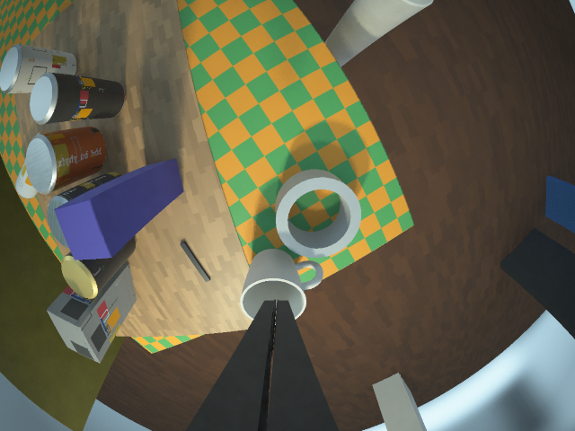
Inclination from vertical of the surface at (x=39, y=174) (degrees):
90
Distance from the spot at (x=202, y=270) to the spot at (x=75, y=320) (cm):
21
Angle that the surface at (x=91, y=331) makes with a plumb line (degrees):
0
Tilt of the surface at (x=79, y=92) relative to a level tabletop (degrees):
90
